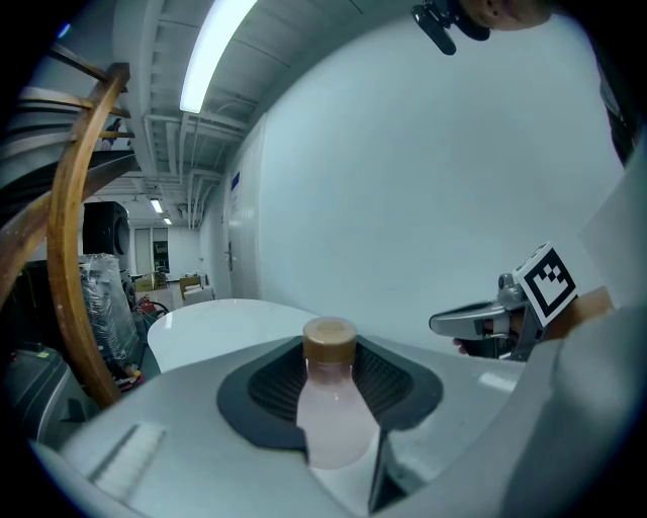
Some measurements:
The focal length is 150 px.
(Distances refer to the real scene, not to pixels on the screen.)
dist point (359, 276) to point (354, 255)? Tell me briefly.
=> The distance separating point (359, 276) and point (354, 255) is roughly 7 centimetres.
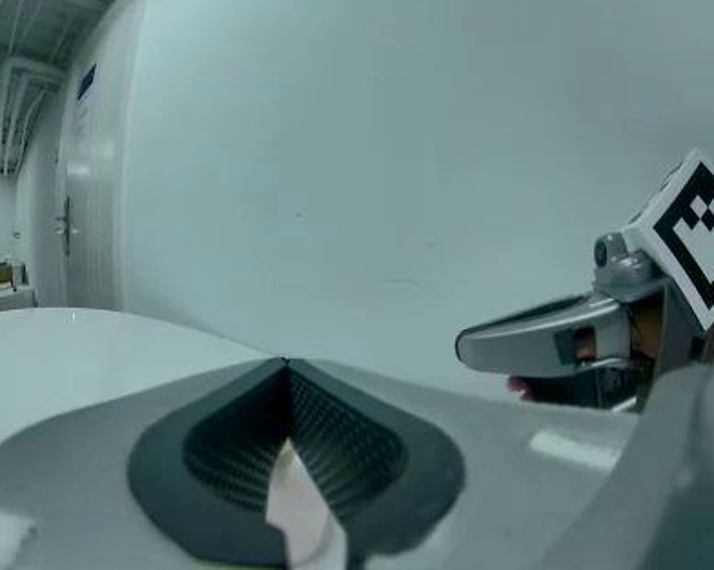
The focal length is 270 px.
dist point (159, 195) to point (301, 121)? Tell me briefly.
=> The distance separating point (159, 195) and point (301, 121) is roughly 43 centimetres.
